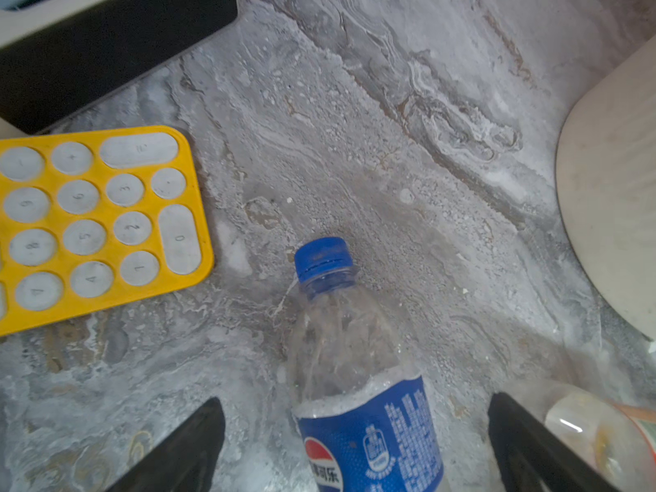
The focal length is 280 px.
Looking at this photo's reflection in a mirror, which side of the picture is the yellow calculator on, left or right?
Right.
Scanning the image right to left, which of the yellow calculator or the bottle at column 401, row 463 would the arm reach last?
The yellow calculator.
